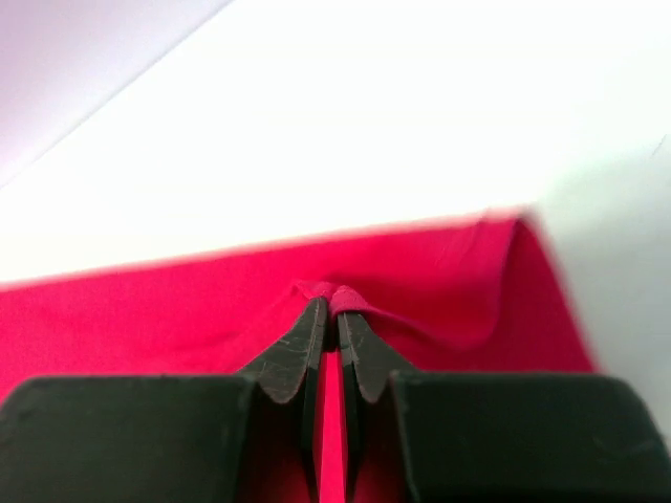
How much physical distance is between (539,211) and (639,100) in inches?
1.79

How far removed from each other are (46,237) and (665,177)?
33.8cm

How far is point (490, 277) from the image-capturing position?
0.464ft

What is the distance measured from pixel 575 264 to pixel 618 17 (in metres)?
0.08

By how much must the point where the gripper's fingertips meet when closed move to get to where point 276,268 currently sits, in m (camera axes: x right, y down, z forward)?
(-0.022, -0.010, 0.034)

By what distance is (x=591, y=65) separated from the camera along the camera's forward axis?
5.44 inches

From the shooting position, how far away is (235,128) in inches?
8.21

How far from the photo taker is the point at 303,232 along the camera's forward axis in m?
0.19

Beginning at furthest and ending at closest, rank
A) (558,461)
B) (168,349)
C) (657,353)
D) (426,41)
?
(168,349) > (426,41) > (657,353) > (558,461)

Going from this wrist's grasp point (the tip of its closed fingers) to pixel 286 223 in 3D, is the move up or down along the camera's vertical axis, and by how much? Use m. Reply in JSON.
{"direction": "up", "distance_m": 0.031}

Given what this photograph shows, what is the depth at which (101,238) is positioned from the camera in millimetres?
253

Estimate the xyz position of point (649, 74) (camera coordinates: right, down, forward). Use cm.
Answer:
(10.1, -5.6, 13.1)

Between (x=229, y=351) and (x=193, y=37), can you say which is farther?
(x=193, y=37)

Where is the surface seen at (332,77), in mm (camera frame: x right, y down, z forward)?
(0, -77, 184)

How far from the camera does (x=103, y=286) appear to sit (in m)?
0.24

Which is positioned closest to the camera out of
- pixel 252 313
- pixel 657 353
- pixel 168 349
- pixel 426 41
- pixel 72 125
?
pixel 657 353

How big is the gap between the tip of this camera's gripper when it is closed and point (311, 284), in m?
0.02

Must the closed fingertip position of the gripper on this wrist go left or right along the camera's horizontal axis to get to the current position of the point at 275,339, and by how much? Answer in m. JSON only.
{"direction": "left", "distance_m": 0.022}

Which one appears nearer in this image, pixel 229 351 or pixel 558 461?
pixel 558 461

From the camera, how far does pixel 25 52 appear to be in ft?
0.69

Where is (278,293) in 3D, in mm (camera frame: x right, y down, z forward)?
(-24, 19, 181)

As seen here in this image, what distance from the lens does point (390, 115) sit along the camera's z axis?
0.559ft

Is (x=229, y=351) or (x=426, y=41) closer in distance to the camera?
(x=426, y=41)

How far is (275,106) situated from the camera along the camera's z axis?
0.648 feet

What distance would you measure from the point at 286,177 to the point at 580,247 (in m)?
0.12

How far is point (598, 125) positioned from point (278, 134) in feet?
0.43

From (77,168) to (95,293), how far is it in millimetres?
88
